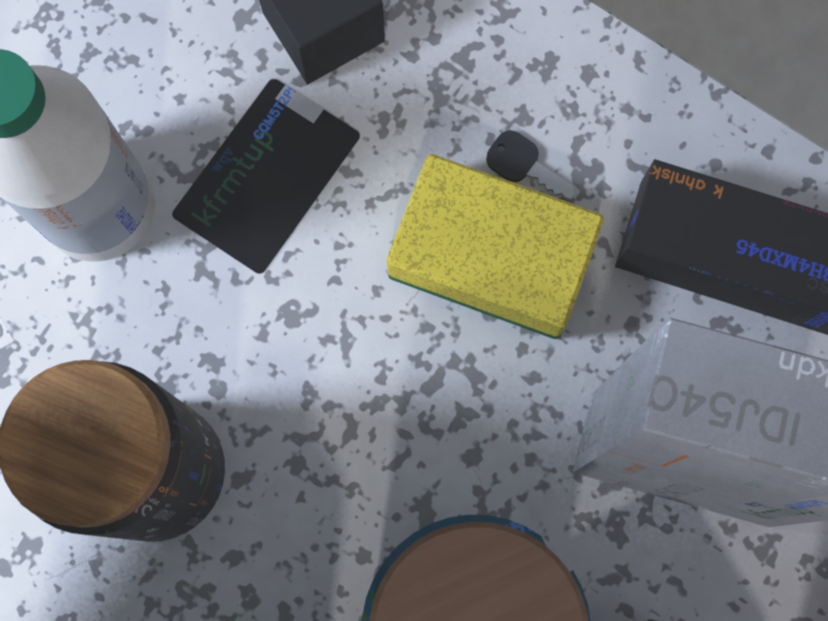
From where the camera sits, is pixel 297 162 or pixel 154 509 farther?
pixel 297 162

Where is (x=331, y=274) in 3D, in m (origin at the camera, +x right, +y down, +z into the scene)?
(-0.040, -0.017, 0.585)

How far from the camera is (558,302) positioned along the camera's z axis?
0.55 meters

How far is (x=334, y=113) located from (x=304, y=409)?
14.7cm

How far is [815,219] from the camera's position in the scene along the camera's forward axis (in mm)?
553

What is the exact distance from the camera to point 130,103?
23.73 inches

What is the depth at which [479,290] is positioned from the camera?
0.55m

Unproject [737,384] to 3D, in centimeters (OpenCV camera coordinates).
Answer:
(10.4, 2.4, 39.4)

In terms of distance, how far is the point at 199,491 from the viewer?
1.664 ft

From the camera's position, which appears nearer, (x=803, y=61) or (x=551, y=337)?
(x=551, y=337)

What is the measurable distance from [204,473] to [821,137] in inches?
46.98

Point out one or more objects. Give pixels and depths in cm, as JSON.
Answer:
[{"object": "box", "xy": [714, 426], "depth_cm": 39.1}, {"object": "sponge", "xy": [493, 246], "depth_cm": 55.4}]

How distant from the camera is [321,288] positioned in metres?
0.58

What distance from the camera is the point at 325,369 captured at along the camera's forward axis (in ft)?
1.89

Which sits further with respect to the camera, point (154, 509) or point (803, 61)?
point (803, 61)

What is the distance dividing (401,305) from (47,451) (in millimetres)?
200

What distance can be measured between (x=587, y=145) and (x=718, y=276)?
0.319ft

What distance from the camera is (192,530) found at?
0.56m
